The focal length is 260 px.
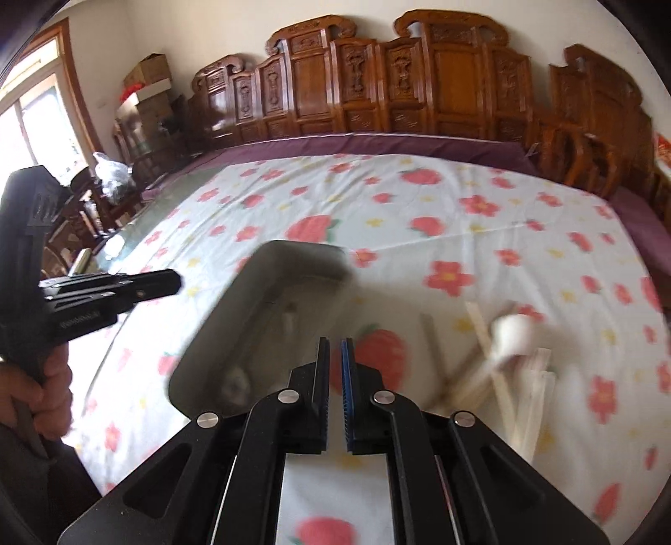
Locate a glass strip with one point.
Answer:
(126, 239)

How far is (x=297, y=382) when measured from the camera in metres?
0.09

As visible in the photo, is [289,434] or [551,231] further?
[551,231]

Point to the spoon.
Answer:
[514,331]

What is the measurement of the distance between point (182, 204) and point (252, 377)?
22.84 inches

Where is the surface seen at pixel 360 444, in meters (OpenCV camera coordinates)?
(0.008, 0.048, 0.066)

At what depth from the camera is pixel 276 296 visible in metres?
0.30

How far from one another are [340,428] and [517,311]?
0.22 metres

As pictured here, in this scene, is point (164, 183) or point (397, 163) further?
point (164, 183)

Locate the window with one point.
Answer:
(52, 124)

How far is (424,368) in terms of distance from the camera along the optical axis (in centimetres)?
21.6

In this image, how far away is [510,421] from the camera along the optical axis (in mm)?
160

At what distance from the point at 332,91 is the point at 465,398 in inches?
52.39

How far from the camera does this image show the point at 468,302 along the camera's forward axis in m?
0.25

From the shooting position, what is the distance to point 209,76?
3.789ft

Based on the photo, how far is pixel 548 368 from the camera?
0.18 metres

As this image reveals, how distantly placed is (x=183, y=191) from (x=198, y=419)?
821 mm

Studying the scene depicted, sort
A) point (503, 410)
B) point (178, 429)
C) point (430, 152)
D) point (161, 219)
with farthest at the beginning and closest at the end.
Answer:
point (430, 152) → point (161, 219) → point (178, 429) → point (503, 410)

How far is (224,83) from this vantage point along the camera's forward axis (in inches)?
45.92

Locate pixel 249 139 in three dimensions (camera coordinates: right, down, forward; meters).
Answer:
(-0.517, -0.878, 1.352)
